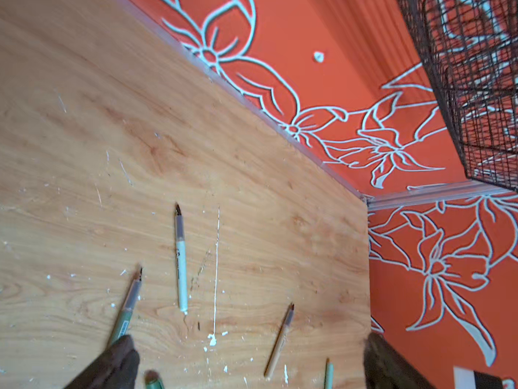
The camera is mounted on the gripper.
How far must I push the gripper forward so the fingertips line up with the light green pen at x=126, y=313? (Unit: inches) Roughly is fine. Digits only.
5
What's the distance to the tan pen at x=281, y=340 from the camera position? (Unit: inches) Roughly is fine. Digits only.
17
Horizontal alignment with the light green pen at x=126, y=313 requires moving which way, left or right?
left
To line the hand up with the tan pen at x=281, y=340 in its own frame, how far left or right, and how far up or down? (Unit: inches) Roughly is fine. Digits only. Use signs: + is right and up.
2, -11
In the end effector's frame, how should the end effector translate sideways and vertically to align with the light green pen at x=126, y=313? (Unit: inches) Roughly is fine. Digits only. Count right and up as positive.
-5, -5
